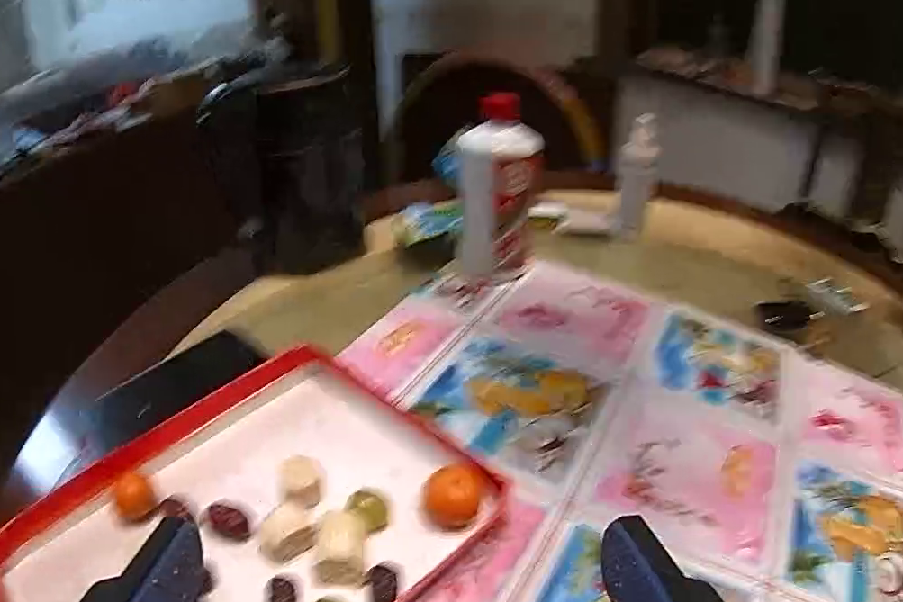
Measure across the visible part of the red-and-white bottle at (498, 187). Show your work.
Physical span ≈ 7.6 cm
Endpoints: (459, 187), (539, 187)
Span in pixels = 539 - 459 = 80 px
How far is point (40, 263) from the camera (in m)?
1.053
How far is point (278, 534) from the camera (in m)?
0.295
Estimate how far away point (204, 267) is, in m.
0.689
